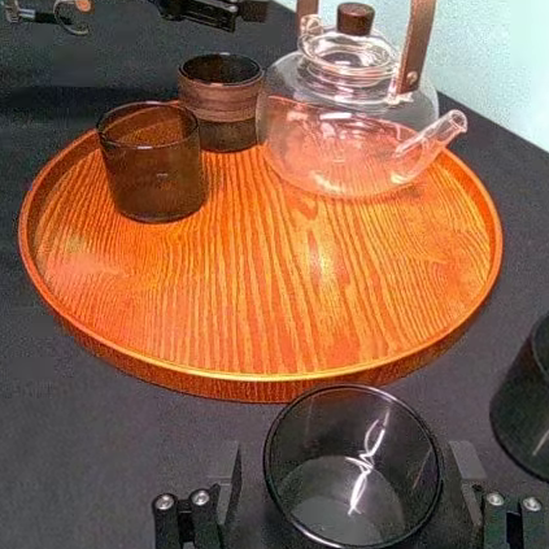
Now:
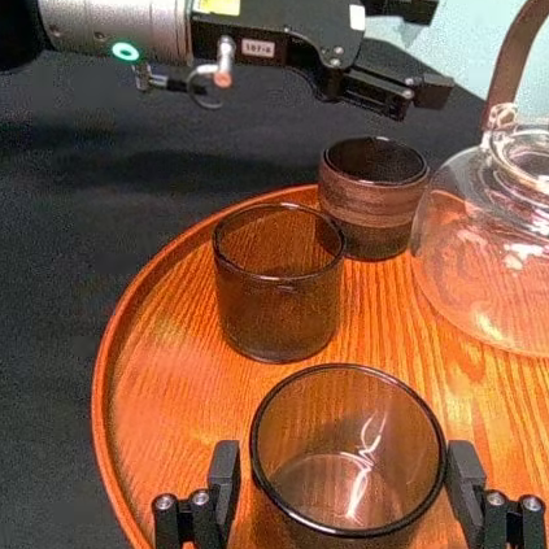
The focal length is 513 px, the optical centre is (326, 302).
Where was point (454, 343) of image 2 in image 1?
[295, 197]
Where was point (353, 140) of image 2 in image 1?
[202, 57]
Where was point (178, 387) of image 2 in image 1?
[89, 245]
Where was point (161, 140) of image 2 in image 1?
[36, 76]
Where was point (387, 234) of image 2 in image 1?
[238, 127]
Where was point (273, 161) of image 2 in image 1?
[142, 86]
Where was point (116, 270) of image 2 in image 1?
[19, 178]
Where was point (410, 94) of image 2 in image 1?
[235, 8]
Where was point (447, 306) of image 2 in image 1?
[289, 173]
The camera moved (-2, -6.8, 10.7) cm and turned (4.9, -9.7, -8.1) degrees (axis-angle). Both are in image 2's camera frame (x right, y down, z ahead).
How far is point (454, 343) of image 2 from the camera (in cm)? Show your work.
Same point in image 1: (295, 197)
Lens distortion: small
With the camera's turn undone = (295, 197) rotated by (-4.9, 9.7, 8.1) degrees = (394, 244)
Disparity in y = 244 - 343 = -99 px
Pixels from centre = 244 - 302 = -58 px
Depth = (focal length * move down - pixels from centre * move ahead) / disparity = (513 * (-6.8) - (-58) * 10.7) / (-99) = (-3488.4 - (-620.6)) / (-99) = -2867.8 / (-99) = 29.0 cm
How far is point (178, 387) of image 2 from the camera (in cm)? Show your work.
Same point in image 1: (89, 245)
Lens distortion: small
With the camera's turn undone = (89, 245) rotated by (-4.9, 9.7, 8.1) degrees = (195, 266)
Disparity in y = 266 - 387 = -121 px
Pixels from centre = 266 - 302 = -36 px
Depth = (focal length * move down - pixels from centre * move ahead) / disparity = (513 * (-6.8) - (-36) * 10.7) / (-121) = (-3488.4 - (-385.2)) / (-121) = -3103.2 / (-121) = 25.6 cm
